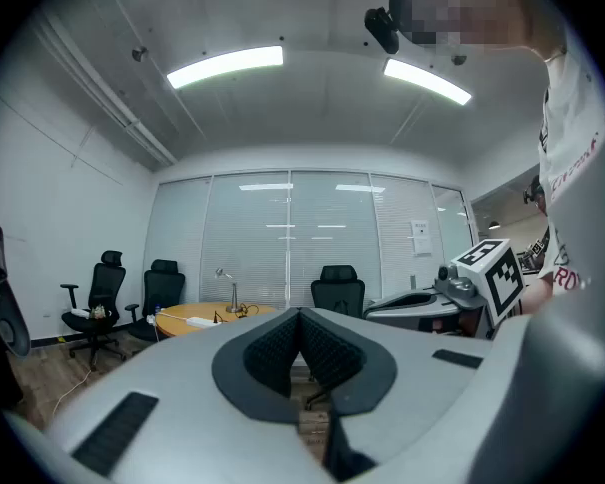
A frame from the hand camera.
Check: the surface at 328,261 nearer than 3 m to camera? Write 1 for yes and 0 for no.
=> 1
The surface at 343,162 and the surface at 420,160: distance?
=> 1.44 m
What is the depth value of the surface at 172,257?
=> 1.64 m
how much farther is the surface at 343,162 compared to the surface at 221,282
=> 0.29 m
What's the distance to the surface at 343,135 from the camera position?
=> 1.97 m
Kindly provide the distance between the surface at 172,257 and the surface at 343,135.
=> 3.04 m
